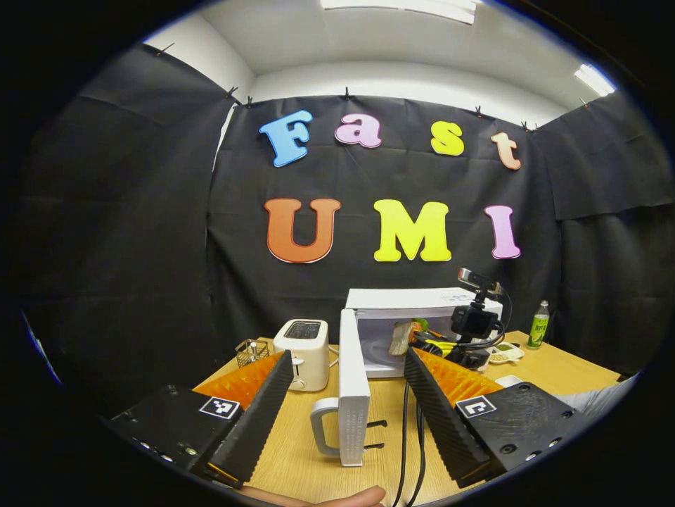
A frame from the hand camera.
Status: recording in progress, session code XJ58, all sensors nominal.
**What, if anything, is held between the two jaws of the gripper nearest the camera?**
The nearest gripper's jaws are open and hold nothing between them.

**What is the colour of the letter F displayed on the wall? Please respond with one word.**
Blue

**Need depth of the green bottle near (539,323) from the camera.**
51.8 cm.

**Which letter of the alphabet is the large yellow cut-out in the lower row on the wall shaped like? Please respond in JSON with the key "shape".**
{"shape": "M"}

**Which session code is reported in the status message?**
The reported session code is XJ58.

